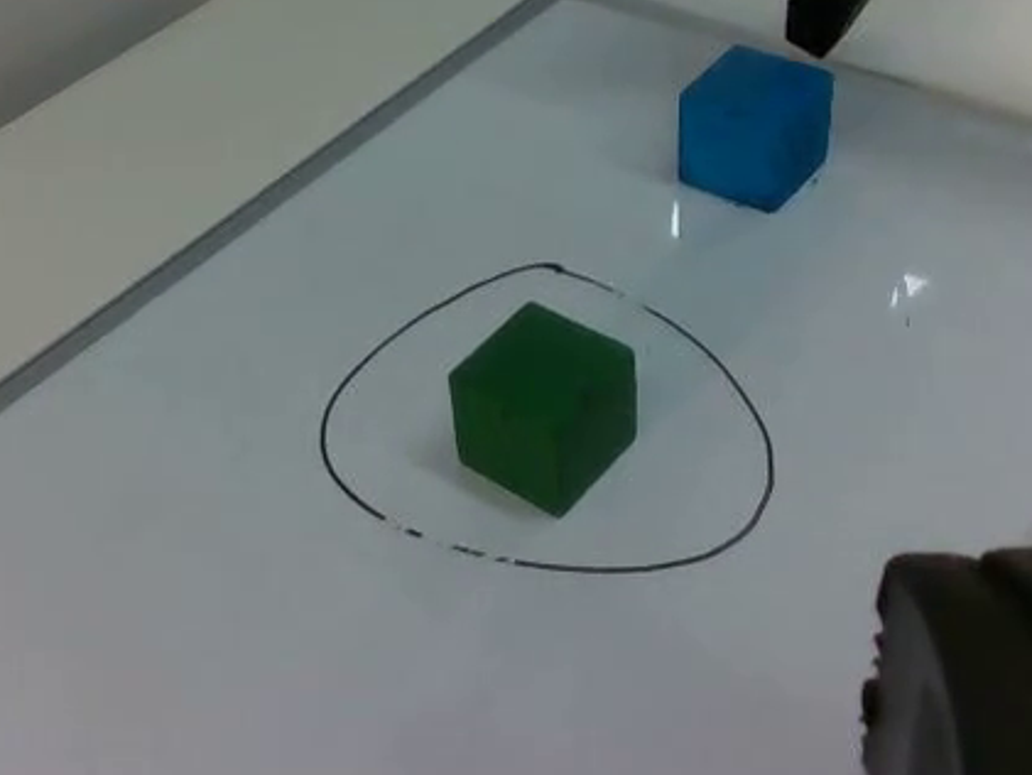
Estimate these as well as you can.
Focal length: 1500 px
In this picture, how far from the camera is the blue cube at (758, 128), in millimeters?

642 millimeters.

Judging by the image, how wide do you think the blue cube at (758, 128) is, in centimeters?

7.1 centimeters.

